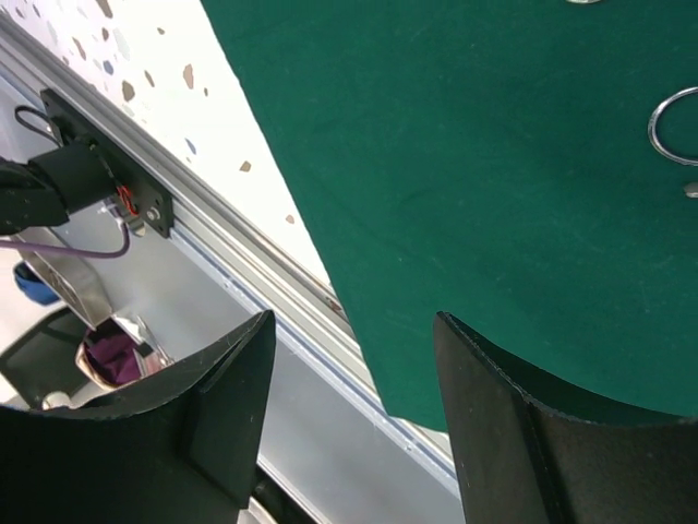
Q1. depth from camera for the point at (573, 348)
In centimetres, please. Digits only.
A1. 22.4

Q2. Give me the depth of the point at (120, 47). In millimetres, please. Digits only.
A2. 334

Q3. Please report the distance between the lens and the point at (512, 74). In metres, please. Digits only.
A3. 0.169

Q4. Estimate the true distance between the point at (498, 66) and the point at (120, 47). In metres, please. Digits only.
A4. 0.307

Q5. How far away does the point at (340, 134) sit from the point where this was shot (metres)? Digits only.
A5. 0.242

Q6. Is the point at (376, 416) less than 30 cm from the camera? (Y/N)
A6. N

